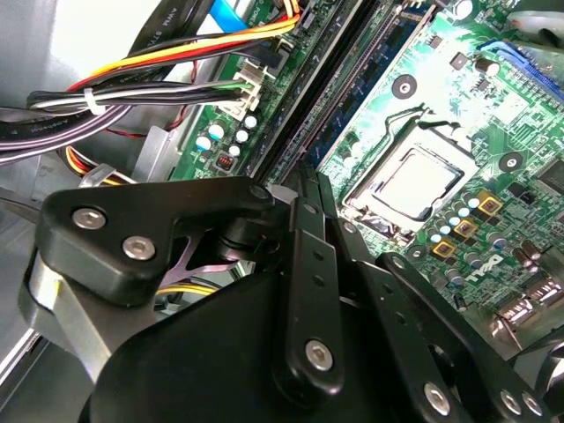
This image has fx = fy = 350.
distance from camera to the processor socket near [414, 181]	19.1 cm
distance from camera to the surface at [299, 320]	6.9 cm
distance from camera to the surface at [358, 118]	17.9 cm
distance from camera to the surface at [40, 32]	18.0 cm
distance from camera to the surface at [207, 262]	11.3 cm
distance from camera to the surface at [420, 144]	18.1 cm
